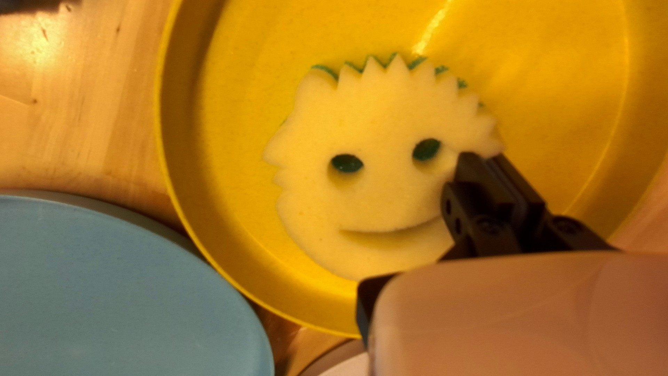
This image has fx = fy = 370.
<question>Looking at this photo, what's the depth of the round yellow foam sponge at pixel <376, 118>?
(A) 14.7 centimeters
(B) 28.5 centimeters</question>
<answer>A</answer>
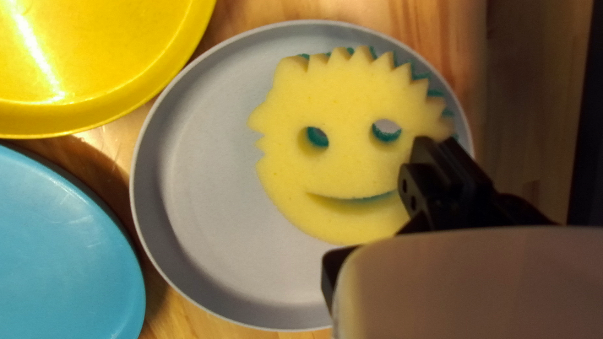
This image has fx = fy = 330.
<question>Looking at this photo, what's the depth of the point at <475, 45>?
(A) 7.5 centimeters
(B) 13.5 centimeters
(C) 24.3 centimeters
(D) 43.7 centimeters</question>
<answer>C</answer>
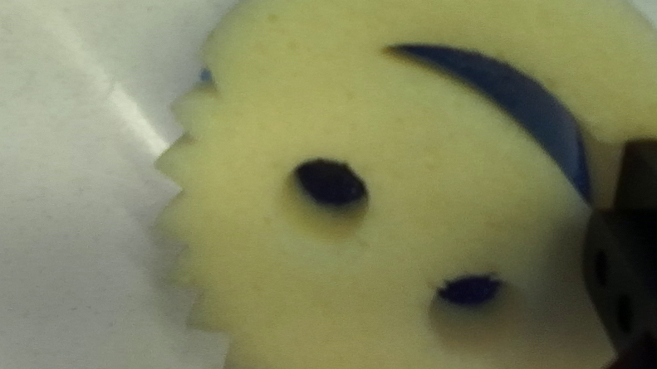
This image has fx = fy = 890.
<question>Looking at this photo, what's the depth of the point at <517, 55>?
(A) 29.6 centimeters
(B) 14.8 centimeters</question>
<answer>B</answer>
